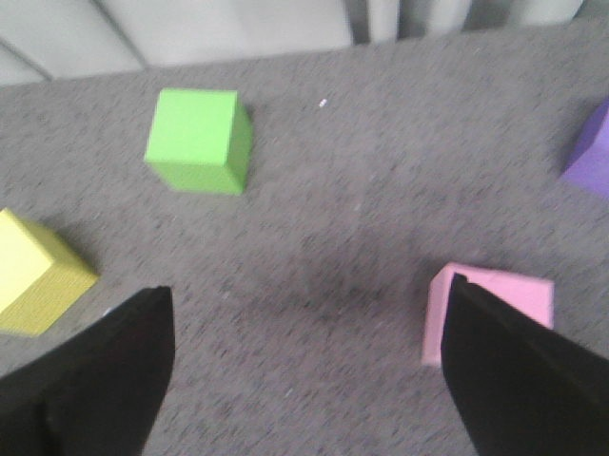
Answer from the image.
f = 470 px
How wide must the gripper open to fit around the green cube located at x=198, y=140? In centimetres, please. 8.6
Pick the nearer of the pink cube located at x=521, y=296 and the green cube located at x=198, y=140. pink cube
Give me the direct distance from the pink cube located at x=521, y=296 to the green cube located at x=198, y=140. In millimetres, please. 241
